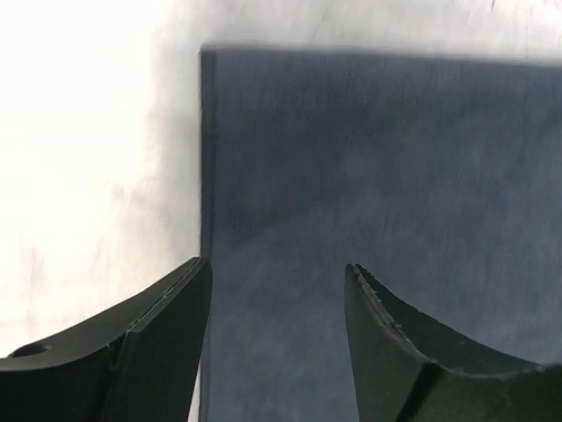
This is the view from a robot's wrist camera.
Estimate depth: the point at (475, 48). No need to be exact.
approximately 7 in

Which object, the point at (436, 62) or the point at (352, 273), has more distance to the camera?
the point at (436, 62)

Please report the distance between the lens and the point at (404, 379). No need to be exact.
approximately 3 in

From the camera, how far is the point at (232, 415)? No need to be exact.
approximately 10 in

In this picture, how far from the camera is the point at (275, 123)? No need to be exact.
approximately 7 in

